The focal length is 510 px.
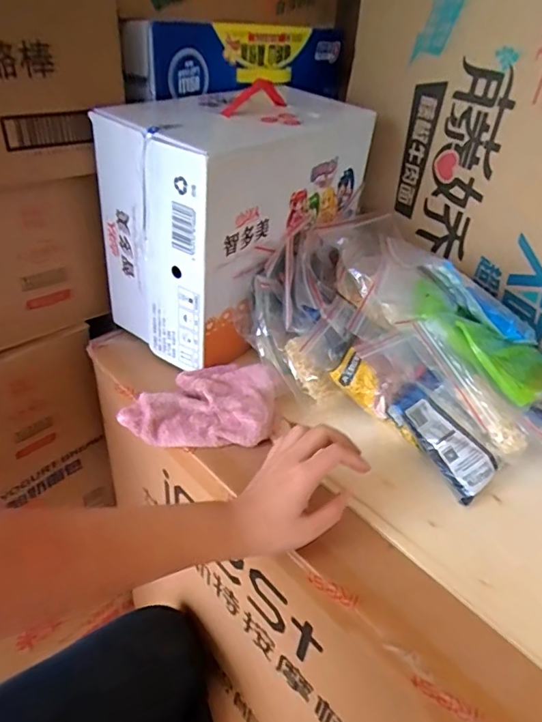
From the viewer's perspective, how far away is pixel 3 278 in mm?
605

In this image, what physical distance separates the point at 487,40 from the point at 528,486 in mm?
507

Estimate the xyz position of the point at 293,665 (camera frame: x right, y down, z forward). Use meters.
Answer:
(0.023, 0.315, 0.531)

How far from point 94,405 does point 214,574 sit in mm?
301

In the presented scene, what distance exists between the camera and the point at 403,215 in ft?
2.427

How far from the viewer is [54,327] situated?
2.232ft

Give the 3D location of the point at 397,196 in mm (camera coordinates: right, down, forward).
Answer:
(183, -239, 742)

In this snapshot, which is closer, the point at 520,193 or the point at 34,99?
the point at 34,99

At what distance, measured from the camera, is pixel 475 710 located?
36.9 cm

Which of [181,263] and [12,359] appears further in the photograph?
[12,359]

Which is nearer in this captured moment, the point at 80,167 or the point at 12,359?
the point at 80,167

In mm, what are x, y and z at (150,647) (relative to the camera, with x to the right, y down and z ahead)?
(-144, 342, 611)

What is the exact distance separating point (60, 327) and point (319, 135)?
41.5 cm

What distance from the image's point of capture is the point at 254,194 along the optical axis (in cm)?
56.6

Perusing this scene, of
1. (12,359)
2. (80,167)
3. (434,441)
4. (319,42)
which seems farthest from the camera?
(319,42)

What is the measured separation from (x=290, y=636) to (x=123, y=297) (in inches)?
17.65

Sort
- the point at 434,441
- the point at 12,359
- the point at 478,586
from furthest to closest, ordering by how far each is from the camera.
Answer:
the point at 12,359 → the point at 434,441 → the point at 478,586

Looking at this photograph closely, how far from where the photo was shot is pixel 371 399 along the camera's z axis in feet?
1.906

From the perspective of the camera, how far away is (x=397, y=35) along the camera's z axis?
0.663 m

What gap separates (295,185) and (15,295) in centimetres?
36.7

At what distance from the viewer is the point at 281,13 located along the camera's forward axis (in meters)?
0.764

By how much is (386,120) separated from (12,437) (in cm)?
67.0

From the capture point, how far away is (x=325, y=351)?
597mm
